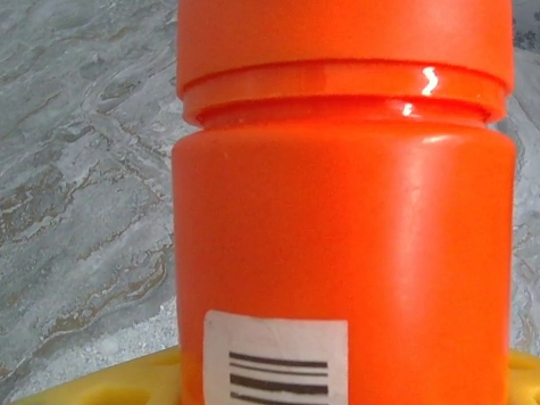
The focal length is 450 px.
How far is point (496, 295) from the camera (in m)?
0.058
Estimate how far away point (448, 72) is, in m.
0.053
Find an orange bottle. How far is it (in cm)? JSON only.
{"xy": [343, 181], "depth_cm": 4.7}
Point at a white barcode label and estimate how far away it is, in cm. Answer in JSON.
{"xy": [275, 372], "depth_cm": 5.1}
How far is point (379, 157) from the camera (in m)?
0.048
